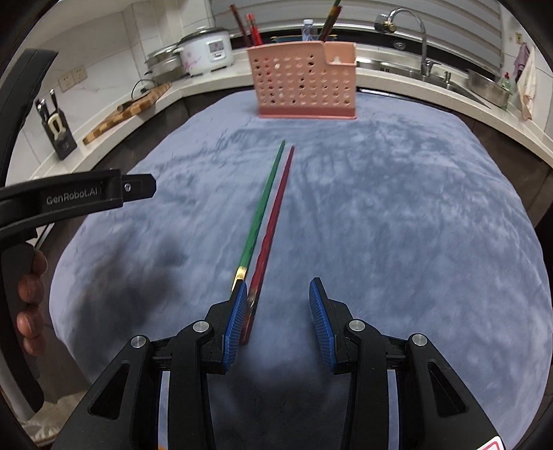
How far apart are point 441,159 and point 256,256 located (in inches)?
11.01

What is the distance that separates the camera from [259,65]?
0.941 ft

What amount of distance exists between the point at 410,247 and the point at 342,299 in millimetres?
76

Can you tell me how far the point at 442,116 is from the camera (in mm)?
337

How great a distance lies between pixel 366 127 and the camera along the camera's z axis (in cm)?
29.3

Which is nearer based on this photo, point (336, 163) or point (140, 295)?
point (140, 295)

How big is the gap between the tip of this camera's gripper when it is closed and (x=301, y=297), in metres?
0.026

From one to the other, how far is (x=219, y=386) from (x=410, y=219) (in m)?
0.209

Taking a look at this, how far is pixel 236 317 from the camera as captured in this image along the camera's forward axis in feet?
0.303

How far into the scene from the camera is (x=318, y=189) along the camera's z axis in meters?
0.214

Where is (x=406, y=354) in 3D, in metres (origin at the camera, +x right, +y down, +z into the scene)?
(0.051, 0.049, 0.064)

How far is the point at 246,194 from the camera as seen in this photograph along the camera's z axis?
22.4cm

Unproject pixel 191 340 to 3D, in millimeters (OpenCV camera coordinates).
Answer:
(-33, 41, 70)

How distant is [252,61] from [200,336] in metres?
0.400

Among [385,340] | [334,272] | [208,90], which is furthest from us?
[208,90]

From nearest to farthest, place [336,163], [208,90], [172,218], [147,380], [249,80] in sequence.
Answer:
[147,380]
[172,218]
[336,163]
[249,80]
[208,90]

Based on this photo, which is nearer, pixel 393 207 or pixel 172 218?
pixel 393 207

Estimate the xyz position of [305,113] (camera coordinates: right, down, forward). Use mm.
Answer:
(50, -214, 340)

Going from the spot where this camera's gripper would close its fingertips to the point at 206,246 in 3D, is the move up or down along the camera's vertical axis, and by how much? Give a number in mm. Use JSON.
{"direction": "up", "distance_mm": 24}

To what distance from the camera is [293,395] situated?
0.105 metres

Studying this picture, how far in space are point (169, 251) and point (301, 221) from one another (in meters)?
0.130

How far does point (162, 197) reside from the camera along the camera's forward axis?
0.243 m

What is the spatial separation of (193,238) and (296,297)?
11.3 centimetres

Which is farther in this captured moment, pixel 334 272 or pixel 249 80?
pixel 249 80

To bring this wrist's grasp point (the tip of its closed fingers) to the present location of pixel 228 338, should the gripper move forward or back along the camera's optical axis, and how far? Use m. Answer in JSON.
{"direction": "back", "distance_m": 0.053}

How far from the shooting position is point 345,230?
17.8 centimetres

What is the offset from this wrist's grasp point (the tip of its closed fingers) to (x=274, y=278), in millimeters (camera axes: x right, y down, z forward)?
(-4, -2, 31)
